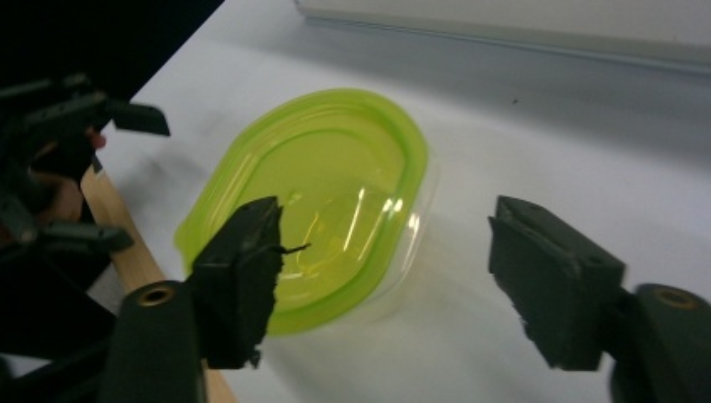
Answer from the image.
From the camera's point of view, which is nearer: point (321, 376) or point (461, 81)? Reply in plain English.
It looks like point (321, 376) is nearer.
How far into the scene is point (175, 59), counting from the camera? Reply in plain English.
Close to 43.3 cm.
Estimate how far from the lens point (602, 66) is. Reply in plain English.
Roughly 17.6 cm from the viewpoint.
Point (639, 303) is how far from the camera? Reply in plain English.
Maybe 6.2 cm.
